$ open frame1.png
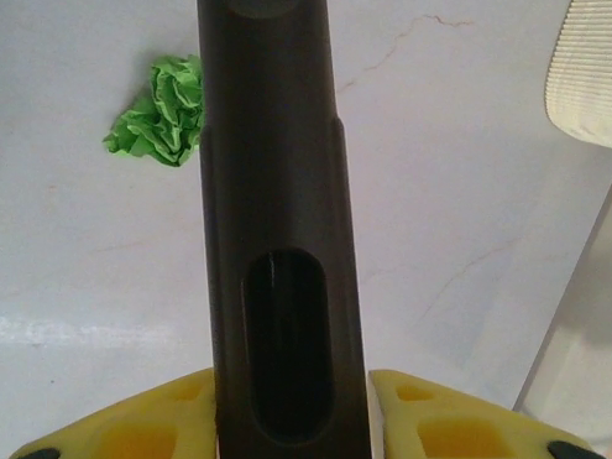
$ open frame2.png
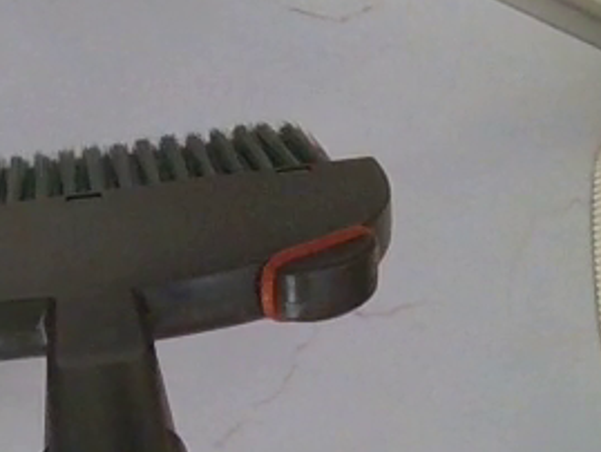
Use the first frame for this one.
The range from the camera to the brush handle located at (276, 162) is 7.3 cm.
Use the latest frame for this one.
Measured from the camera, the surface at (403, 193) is 51.4 cm away.
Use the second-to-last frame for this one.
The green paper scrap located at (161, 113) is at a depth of 25.0 cm.
